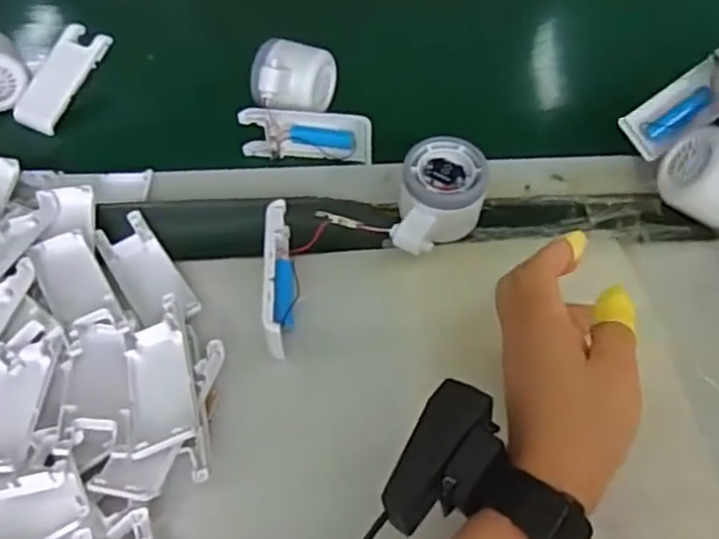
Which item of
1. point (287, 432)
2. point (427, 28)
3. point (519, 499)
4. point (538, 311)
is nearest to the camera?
point (519, 499)

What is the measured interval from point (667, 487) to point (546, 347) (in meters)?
0.130

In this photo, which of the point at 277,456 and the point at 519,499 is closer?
the point at 519,499

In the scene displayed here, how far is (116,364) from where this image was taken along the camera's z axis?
1.375 feet

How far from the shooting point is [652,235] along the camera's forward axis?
485mm

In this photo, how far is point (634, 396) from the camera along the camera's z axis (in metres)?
0.315

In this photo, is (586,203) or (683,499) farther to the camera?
(586,203)

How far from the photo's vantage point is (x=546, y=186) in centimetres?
51.7

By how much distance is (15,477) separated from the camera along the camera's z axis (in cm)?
37.0

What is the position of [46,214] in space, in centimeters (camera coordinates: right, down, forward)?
(-22.5, -3.9, 48.8)

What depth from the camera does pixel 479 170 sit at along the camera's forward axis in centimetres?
46.5

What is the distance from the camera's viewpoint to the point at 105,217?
0.502 metres

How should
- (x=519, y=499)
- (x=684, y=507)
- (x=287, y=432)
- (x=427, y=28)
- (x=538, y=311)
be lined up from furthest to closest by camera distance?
(x=427, y=28) > (x=287, y=432) > (x=684, y=507) > (x=538, y=311) > (x=519, y=499)

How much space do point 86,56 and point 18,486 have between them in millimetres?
389

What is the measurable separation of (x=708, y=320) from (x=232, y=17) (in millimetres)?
675

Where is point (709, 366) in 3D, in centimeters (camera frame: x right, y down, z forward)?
(21.7, 6.0, 42.3)

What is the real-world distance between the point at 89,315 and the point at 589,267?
0.331 m

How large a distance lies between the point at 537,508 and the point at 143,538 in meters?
0.205

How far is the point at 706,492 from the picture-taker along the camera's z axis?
0.379 meters

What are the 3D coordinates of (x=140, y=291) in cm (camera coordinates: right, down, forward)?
(-15.0, 1.5, 46.5)

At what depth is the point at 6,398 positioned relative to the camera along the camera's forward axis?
16.22 inches

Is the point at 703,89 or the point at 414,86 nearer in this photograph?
the point at 703,89

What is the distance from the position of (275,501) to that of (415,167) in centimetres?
23.3
